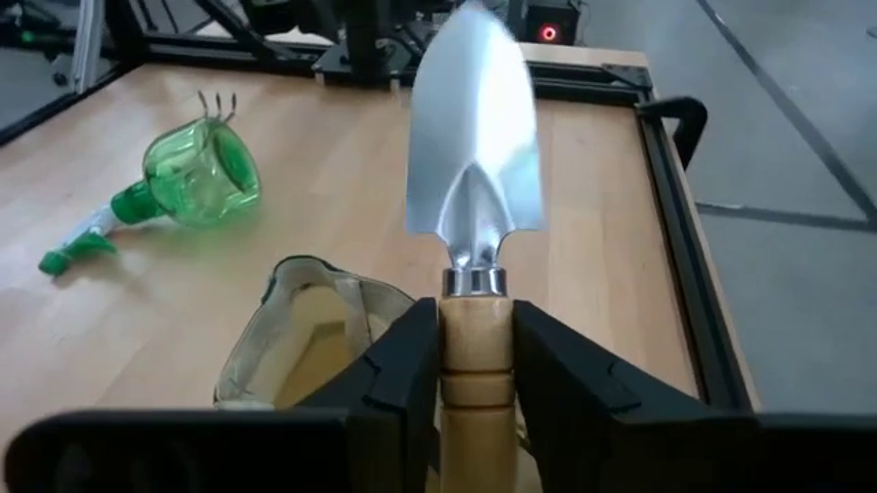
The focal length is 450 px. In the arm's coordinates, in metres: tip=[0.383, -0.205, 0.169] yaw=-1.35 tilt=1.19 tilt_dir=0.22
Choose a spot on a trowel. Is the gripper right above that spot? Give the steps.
Trowel: at (472, 178)
Spot straight below the gripper: (479, 320)
Gap right in the picture ~ -0.002 m
Gap up in the picture ~ 0.023 m
Picture right, in the arm's axes = (cos(yaw), sin(yaw)) = (cos(-1.35), sin(-1.35)) = (0.219, -0.976)
Picture up, in the arm's axes = (-sin(yaw), cos(yaw)) = (0.976, 0.219)
Move = gap right * picture right + gap up * picture up = -0.002 * (0.219, -0.976) + 0.023 * (0.976, 0.219) = (0.022, 0.007) m
Target = tip + move = (0.383, -0.205) + (0.022, 0.007) = (0.405, -0.198) m
Length of the move = sqrt(0.022**2 + 0.007**2) = 0.023 m
Lined up (within 0.02 m)? 0.023 >= 0.02, so no
